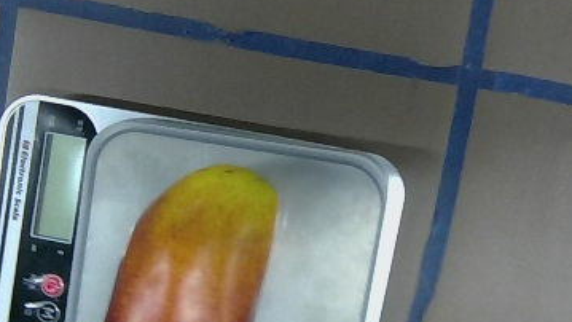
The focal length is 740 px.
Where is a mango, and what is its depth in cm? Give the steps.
Position in the image: (198, 251)
Edge pixels: (117, 278), (253, 313)
Size in the image = √((253 - 117)² + (313 - 278)²) = 140 px
Physical size ≈ 5.9 cm
Depth = focal length × physical size / size in the image = 740 × 5.9 / 140 = 31.2 cm
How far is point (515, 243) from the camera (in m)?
0.38
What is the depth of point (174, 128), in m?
0.35
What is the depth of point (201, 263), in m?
0.30
